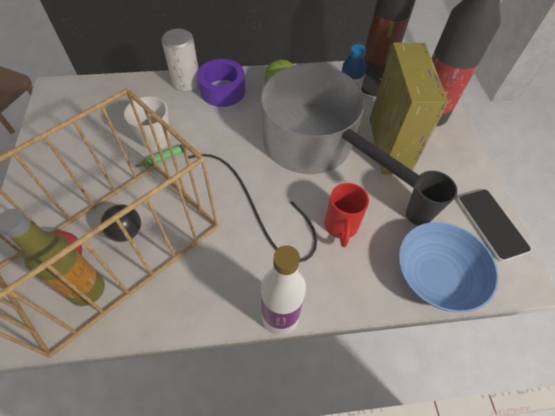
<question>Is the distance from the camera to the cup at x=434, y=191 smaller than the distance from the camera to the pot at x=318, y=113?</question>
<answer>yes</answer>
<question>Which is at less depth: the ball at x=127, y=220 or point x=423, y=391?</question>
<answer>Pretty sure it's the ball at x=127, y=220.</answer>
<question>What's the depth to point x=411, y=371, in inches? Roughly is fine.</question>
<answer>Looks like 56 inches.</answer>
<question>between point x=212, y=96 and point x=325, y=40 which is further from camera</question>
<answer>Point x=325, y=40 lies farther out.</answer>
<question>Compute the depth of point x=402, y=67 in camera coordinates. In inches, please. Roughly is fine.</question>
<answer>27 inches, roughly.</answer>
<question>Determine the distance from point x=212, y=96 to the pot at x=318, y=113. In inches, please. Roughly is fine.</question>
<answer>They're about 9 inches apart.</answer>
